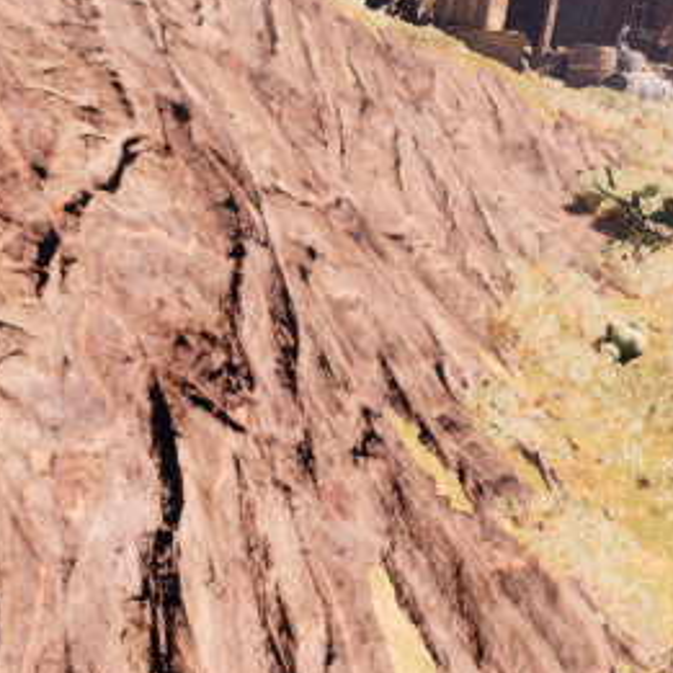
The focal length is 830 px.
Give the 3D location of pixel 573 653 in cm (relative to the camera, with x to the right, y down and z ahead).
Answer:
(78, 104, 296)

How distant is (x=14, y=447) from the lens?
167 cm

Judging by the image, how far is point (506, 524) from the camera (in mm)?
3251

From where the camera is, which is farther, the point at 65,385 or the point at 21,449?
the point at 65,385

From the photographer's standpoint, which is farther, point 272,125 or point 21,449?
point 272,125

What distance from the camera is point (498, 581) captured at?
295 cm

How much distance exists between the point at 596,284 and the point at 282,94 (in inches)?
112

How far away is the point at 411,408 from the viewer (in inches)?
145

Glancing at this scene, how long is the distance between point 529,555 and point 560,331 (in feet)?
8.25

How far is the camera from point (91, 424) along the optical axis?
185 cm

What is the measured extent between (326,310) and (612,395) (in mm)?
2018

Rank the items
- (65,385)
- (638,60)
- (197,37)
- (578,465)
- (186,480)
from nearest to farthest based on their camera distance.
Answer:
(65,385)
(186,480)
(578,465)
(197,37)
(638,60)

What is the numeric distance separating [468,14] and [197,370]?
8.58 meters

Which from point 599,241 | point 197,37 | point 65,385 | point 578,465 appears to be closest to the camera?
point 65,385

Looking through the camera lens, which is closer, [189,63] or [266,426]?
[266,426]

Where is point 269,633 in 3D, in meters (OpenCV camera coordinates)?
(-0.17, 0.69, 2.03)

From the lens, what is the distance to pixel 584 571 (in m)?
3.36

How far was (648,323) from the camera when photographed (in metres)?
6.02

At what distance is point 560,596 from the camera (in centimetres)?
314

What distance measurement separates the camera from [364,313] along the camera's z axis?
4.06m

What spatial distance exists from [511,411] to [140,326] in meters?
2.52

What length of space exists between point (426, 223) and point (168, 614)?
4.11 metres

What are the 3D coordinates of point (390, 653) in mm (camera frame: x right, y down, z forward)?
(133, 838, 2343)
